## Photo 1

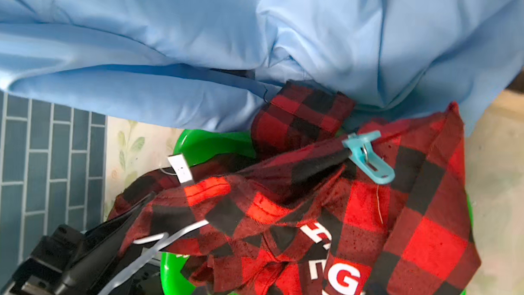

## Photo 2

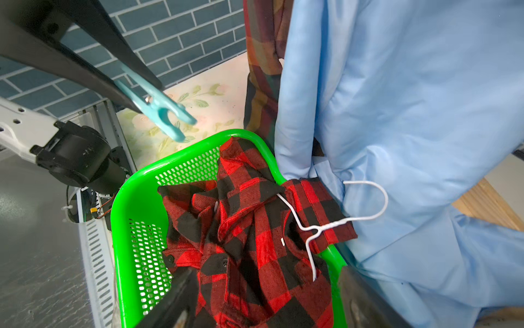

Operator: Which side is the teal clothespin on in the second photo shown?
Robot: left
